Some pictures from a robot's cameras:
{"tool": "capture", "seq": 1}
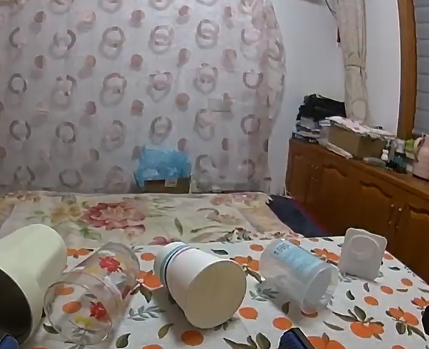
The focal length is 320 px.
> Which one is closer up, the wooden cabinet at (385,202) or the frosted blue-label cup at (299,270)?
frosted blue-label cup
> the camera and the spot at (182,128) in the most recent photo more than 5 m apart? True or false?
false
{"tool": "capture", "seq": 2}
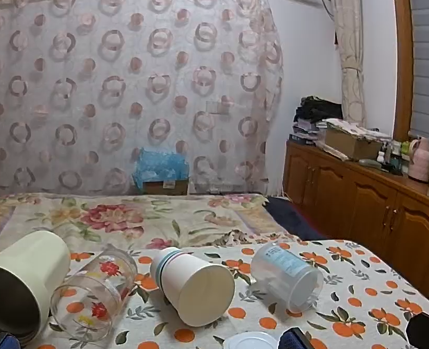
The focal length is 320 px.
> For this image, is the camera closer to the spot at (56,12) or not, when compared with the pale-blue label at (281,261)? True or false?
false
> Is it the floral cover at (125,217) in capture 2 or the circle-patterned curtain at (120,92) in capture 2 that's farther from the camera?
circle-patterned curtain
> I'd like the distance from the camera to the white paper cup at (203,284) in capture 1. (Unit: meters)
0.27
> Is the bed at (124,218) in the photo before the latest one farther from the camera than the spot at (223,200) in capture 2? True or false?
false
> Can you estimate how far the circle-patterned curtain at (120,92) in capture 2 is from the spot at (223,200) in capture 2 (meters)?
1.07
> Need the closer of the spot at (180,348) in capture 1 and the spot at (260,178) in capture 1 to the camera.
spot at (180,348) in capture 1
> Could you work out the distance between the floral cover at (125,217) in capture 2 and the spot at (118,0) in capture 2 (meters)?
1.56
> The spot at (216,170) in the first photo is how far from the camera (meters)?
2.35
